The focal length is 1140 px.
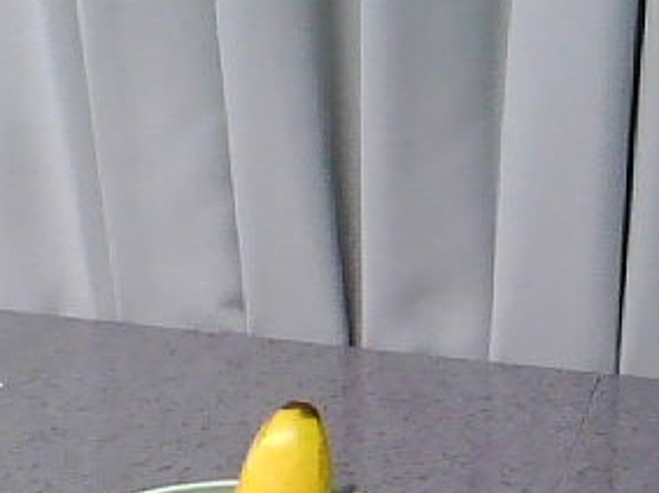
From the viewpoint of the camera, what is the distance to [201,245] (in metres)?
0.889

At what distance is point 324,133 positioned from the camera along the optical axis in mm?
833

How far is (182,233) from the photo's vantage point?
2.924 ft

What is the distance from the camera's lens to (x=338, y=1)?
81.2cm

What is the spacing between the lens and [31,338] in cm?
90.6

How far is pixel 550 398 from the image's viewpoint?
0.771 metres

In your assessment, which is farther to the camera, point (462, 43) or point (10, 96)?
point (10, 96)

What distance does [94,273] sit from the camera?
0.935 m

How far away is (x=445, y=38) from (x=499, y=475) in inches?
11.81

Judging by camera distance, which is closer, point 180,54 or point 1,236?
point 180,54

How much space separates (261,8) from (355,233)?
0.177 m

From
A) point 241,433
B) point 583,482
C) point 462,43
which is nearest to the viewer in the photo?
point 583,482

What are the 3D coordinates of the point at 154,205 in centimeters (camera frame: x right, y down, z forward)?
(-13.6, -3.2, 89.1)

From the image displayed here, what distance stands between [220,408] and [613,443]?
10.16 inches

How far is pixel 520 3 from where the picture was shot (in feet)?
2.487

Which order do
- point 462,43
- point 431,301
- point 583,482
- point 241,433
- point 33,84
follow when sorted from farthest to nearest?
point 33,84 > point 431,301 > point 462,43 > point 241,433 > point 583,482

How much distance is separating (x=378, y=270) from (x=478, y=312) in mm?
80

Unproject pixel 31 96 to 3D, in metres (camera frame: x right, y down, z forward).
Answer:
(-0.235, -0.118, 0.909)

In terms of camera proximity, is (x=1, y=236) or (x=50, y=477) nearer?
(x=50, y=477)

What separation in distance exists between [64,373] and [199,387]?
10.7 cm

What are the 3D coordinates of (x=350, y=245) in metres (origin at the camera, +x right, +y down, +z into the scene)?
(0.016, -0.001, 0.862)

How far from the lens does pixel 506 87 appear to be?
0.780m

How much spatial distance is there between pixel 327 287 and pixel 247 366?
0.280 feet
